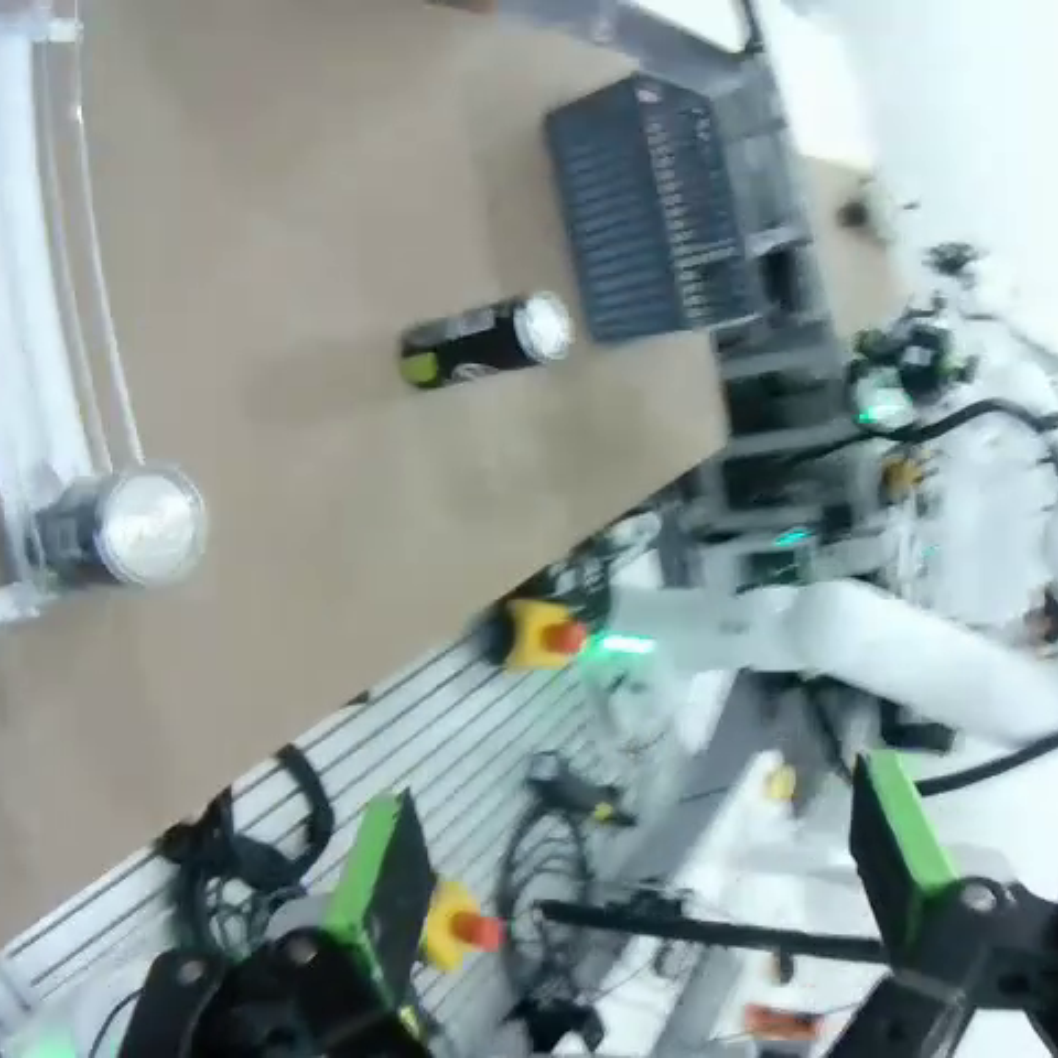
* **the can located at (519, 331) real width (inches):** 2.1
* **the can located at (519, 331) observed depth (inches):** 22.7
